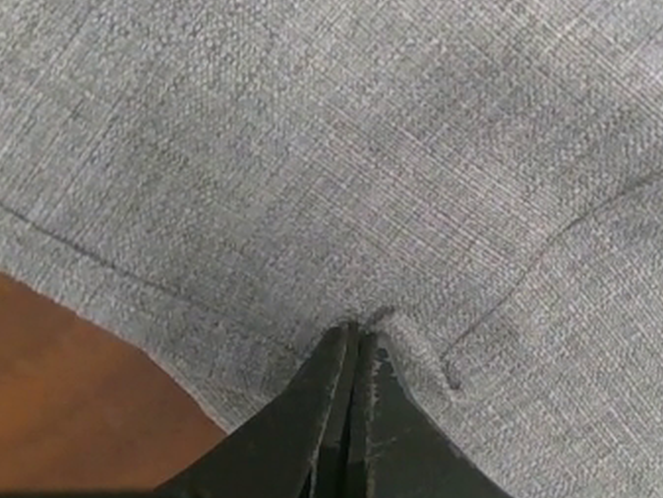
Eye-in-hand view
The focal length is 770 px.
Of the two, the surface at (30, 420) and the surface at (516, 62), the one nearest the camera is the surface at (516, 62).
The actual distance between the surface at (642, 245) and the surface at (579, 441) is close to 4 cm.
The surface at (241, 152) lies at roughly 15 cm from the camera.
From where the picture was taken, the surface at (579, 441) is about 16 cm away.
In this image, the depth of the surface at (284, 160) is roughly 15 cm.
